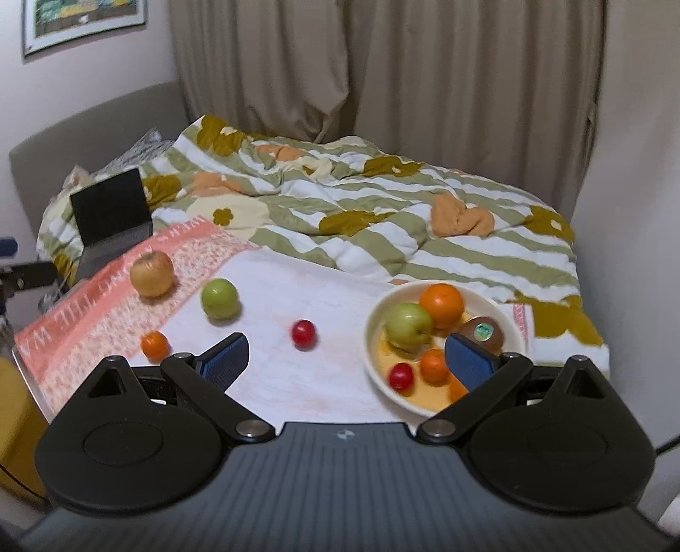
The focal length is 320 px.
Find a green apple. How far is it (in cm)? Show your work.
Location: (407, 321)
Endpoints: (384, 326), (432, 326)
Size in the image = 432 - 384 = 48 px
Actual size ≈ 5.5 cm
Depth = focal length · actual size / size in the image = 320 · 5.5 / 48 = 36.7 cm
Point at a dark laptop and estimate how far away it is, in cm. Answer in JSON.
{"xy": [111, 213], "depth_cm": 87.8}
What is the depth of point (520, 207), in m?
1.002
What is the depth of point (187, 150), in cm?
117.9
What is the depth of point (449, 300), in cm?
37.0
